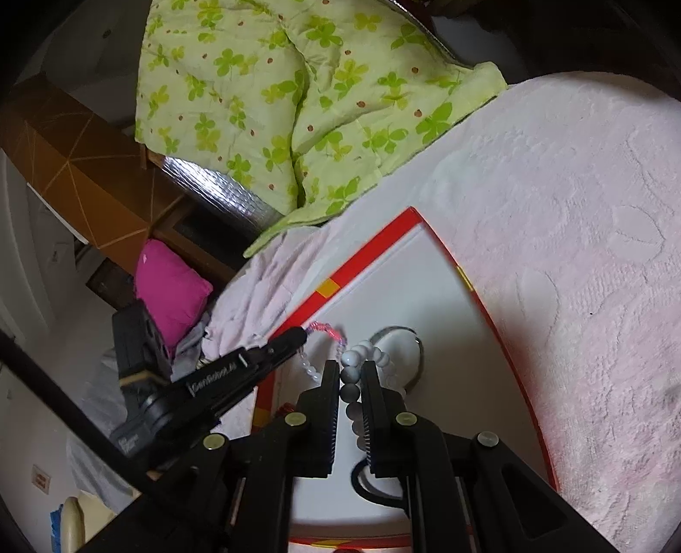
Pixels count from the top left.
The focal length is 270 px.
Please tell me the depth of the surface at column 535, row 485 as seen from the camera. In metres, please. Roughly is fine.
0.04 metres
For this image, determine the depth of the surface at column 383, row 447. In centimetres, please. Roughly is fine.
6 centimetres
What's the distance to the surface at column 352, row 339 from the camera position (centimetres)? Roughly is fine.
25 centimetres
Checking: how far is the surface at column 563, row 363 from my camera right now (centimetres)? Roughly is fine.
10 centimetres
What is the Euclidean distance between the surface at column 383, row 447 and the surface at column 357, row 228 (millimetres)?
397 millimetres
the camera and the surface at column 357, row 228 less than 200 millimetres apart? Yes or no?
no
